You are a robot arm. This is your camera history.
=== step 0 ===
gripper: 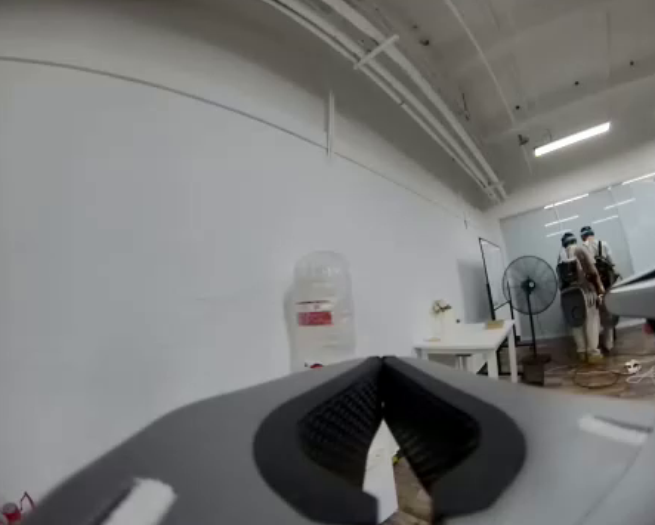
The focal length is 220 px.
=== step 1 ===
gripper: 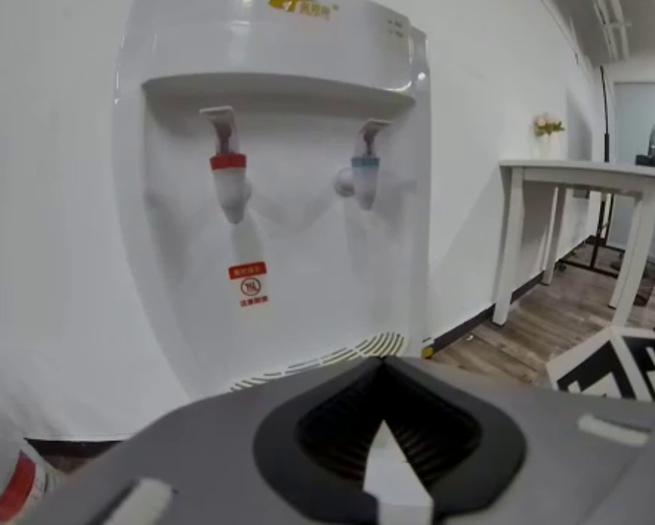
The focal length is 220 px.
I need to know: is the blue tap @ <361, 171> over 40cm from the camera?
Nope

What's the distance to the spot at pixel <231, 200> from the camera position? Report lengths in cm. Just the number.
15

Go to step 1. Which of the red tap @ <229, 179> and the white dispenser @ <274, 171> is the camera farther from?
white dispenser

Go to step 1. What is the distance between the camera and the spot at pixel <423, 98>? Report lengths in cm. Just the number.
19

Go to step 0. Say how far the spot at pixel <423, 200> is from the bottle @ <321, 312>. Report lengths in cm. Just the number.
180

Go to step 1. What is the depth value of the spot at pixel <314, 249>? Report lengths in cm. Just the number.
23

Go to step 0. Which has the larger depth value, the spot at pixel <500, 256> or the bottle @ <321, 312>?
spot at pixel <500, 256>

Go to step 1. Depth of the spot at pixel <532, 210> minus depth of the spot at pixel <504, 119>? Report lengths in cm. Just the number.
24

